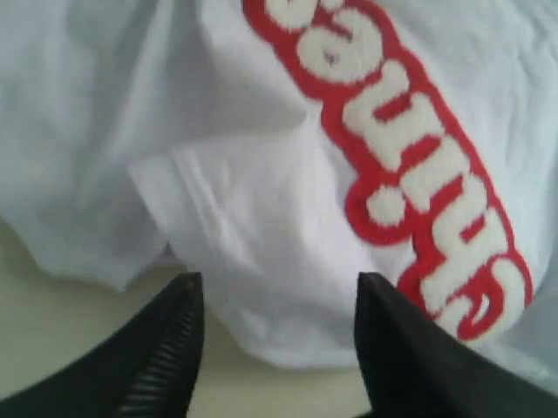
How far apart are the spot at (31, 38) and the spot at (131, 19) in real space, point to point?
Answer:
0.046 m
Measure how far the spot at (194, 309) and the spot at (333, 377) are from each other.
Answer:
0.192 m
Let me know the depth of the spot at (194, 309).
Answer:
0.105 m
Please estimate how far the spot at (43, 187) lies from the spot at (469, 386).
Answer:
0.198 m
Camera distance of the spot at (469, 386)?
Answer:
0.067 m
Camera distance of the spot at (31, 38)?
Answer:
0.201 m
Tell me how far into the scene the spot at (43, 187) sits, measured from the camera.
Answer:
0.204 m
